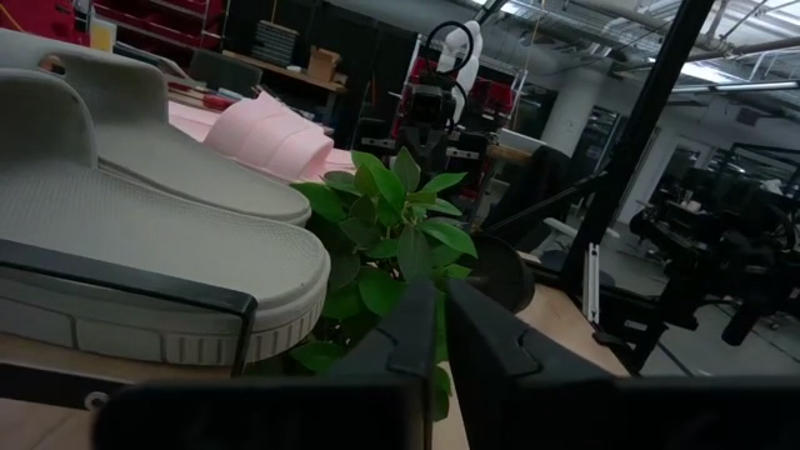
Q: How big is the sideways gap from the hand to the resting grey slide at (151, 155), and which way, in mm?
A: left: 167 millimeters
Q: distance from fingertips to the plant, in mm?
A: 161 millimeters
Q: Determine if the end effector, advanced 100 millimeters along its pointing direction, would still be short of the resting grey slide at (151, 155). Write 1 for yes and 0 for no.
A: 1
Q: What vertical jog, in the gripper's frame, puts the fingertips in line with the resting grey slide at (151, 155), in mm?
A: up: 13 millimeters
